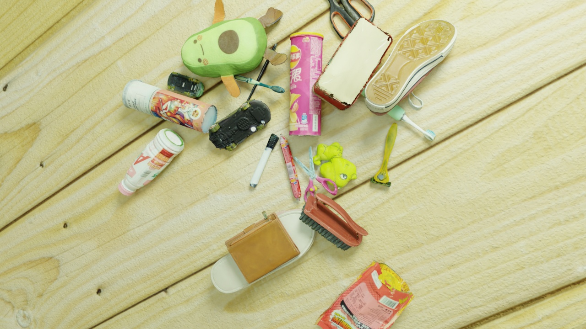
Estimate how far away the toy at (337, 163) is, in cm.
89.9
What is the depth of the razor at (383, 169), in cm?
87.1
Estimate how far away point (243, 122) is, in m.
0.920
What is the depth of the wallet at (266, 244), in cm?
89.5
